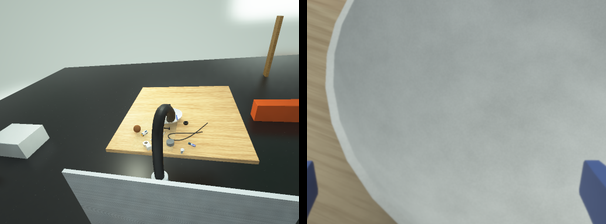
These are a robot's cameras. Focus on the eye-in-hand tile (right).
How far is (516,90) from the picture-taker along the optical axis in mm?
218

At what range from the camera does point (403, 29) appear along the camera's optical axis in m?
0.203

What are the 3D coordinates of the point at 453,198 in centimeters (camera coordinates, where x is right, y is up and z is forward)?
(-0.1, -3.8, 17.1)

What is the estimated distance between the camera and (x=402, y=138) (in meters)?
0.181

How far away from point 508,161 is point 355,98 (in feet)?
0.265

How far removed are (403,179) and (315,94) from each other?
0.091 metres

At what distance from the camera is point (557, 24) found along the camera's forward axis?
0.231 meters

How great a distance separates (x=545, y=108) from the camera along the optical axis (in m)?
0.212

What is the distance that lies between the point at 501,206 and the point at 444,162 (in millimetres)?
34

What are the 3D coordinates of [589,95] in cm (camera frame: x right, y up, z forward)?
(7.2, 0.9, 21.7)

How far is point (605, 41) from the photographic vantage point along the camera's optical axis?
224mm

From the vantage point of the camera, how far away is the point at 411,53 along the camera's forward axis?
206 millimetres

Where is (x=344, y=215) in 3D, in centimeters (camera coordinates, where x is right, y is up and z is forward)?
(-5.3, -4.9, 18.3)

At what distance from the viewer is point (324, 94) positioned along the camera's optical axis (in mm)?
219

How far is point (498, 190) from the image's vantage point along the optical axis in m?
0.186
